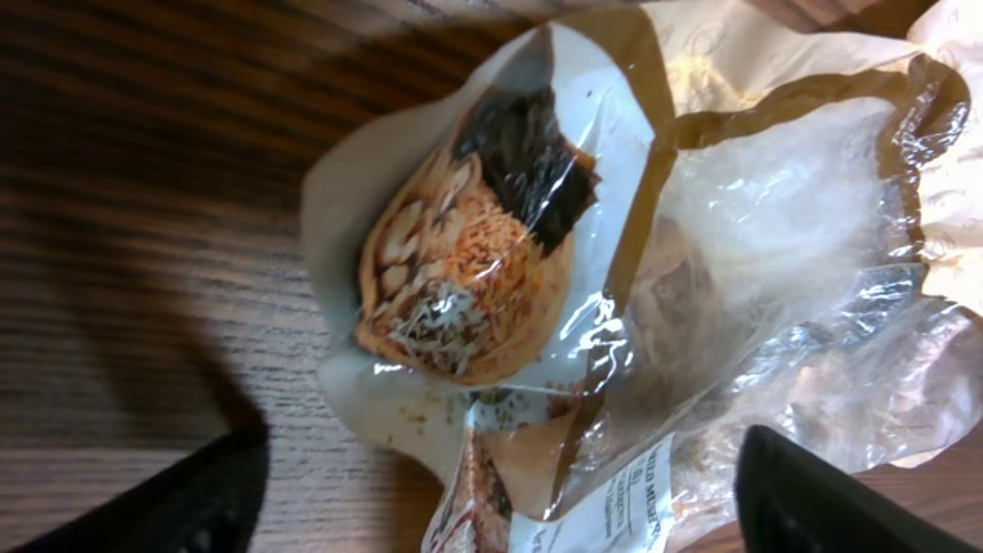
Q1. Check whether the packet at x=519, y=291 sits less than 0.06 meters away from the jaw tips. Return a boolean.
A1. true

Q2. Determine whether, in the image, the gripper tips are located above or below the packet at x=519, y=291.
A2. below

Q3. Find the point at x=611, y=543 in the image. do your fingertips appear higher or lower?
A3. higher

